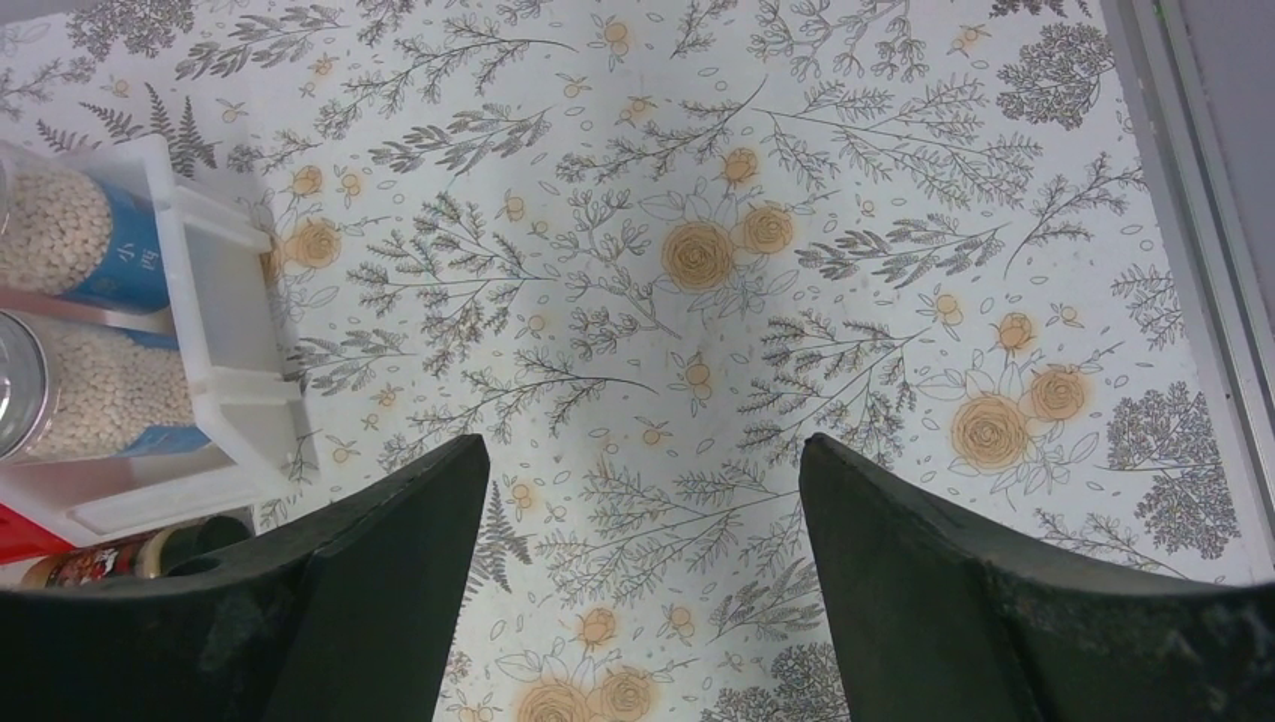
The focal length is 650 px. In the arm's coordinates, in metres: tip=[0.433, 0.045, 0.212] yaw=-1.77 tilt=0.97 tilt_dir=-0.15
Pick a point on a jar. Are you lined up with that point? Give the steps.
Jar: at (95, 394)
Going straight down, the gripper lands at: (674, 436)
Gap right in the picture ≈ -0.223 m
Gap up in the picture ≈ 0.018 m
Picture right, in the arm's axes = (cos(yaw), sin(yaw)) = (cos(-1.77), sin(-1.77)) = (-0.198, -0.980)
Picture up, in the arm's axes = (-sin(yaw), cos(yaw)) = (0.980, -0.198)
Move = gap right × picture right + gap up × picture up = -0.223 × (-0.198, -0.980) + 0.018 × (0.980, -0.198) = (0.062, 0.215) m
Goal = tip + move = (0.433, 0.045) + (0.062, 0.215) = (0.495, 0.260) m
Length of the move = √(0.062² + 0.215²) = 0.224 m
Lined up (within 0.02 m)? 0.224 ≥ 0.02, so no
